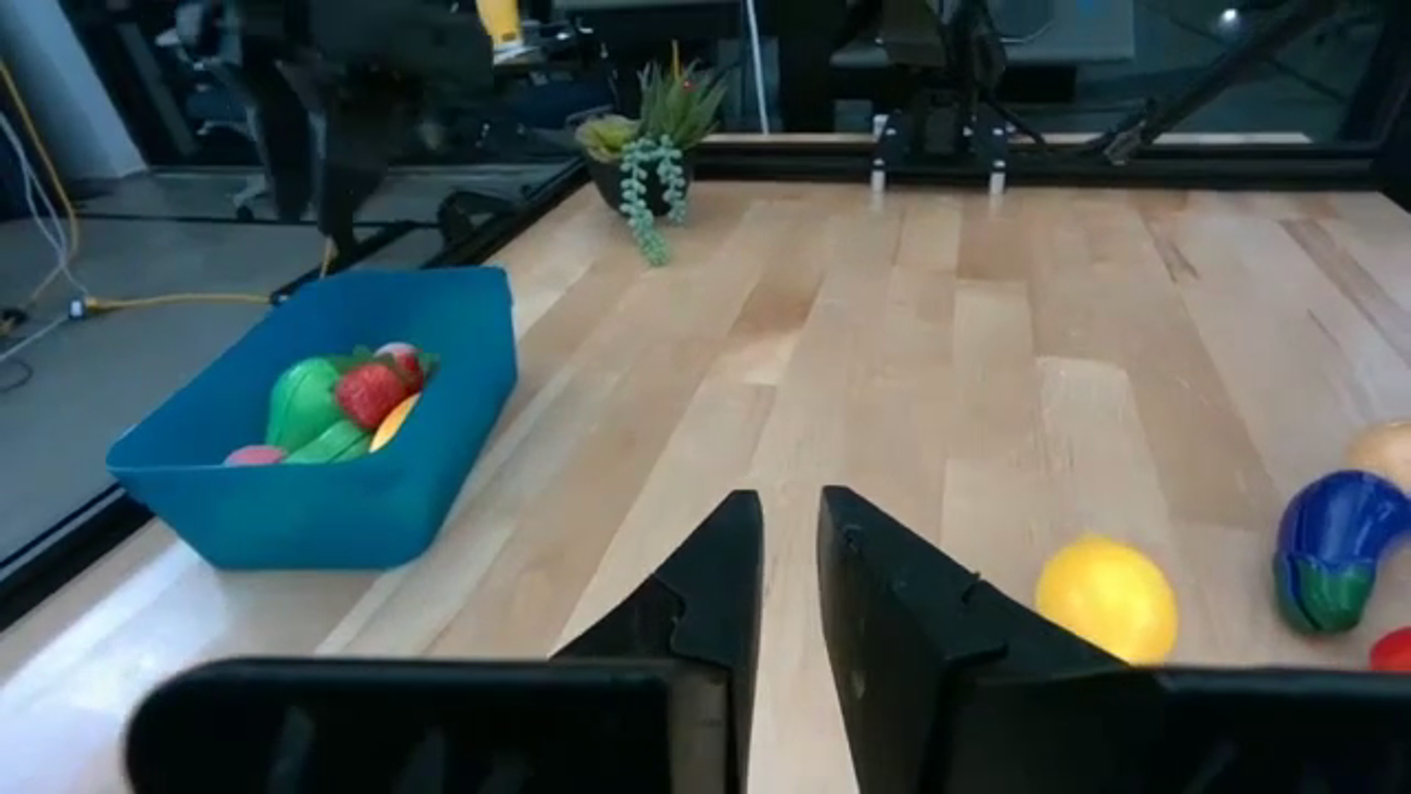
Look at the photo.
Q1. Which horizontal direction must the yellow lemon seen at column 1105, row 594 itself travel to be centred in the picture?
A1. Left.

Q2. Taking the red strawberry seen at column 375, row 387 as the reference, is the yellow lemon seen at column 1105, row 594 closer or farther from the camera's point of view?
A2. Closer.

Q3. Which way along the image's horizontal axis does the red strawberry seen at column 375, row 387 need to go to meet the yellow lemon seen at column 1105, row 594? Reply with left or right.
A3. Right.

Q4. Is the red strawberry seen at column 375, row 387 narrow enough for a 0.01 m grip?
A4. No.

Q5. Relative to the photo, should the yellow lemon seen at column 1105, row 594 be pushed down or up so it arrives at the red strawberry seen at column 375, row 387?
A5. Up.

